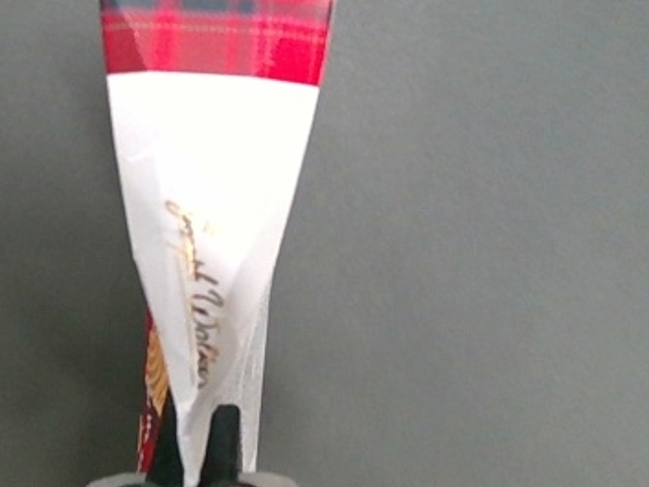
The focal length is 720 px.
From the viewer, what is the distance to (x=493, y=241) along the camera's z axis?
280 millimetres

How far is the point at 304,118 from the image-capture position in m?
0.139

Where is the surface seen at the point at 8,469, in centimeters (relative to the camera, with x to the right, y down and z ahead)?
(-12.0, 8.6, 26.4)

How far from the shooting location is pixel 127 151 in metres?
0.134

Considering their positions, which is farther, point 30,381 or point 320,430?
point 320,430

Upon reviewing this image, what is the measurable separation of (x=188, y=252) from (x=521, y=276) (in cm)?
18.3

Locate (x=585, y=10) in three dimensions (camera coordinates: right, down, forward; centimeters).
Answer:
(9.5, -8.6, 26.9)

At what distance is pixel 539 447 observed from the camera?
0.990ft

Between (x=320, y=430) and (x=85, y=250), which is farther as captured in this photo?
(x=320, y=430)

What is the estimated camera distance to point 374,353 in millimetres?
281

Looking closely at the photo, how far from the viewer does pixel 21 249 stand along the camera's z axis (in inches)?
9.78

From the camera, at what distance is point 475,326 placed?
11.26 inches

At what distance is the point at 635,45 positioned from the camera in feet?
0.902

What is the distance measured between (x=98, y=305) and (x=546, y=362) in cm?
17.6

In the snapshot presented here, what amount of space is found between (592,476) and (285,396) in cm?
13.3

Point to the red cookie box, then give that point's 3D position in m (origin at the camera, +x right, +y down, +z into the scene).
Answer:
(212,221), at (-0.021, -0.004, 0.134)

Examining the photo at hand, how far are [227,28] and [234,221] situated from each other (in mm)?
37
